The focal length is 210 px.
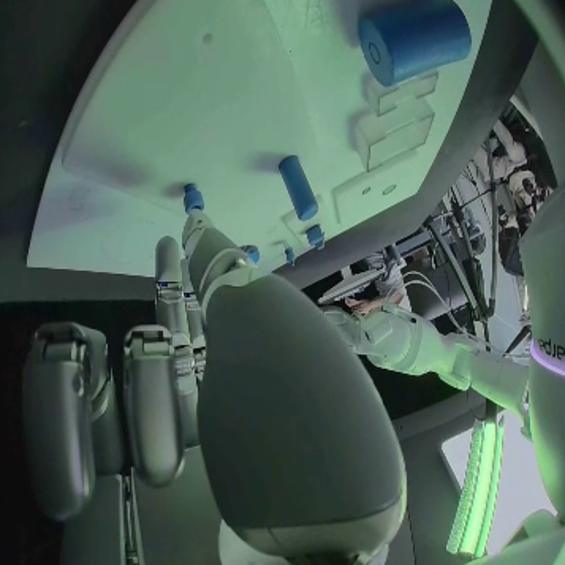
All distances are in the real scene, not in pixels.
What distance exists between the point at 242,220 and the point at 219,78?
13.9cm

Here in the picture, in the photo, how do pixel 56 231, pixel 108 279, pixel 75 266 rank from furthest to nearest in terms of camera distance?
pixel 108 279 → pixel 75 266 → pixel 56 231

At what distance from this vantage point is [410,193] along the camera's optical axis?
0.351 m

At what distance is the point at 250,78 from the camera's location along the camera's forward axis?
9.1 centimetres

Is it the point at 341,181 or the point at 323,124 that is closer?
the point at 323,124

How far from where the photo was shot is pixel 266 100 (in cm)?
10.6

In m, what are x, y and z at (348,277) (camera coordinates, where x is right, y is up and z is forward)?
(0.548, 0.037, 1.742)

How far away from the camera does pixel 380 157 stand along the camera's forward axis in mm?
179

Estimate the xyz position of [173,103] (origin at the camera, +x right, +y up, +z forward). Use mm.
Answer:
(-48, 71, 81)

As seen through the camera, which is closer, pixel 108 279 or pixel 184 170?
pixel 184 170

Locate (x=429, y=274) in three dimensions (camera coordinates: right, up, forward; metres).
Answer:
(1.058, 0.070, 1.368)

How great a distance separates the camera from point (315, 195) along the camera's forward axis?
237 millimetres

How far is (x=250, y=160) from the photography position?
0.464ft

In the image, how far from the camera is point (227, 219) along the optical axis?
20.0 cm

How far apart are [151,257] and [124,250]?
35mm

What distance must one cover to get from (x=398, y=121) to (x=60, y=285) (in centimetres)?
35.7

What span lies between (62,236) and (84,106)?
110 mm

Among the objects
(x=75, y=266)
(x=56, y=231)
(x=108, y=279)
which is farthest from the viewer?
(x=108, y=279)

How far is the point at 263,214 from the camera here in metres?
0.225

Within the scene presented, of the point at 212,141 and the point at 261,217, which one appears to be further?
the point at 261,217

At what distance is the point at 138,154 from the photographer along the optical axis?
0.092 m

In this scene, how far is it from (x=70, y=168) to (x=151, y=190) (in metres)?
0.053

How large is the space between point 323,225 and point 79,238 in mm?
299
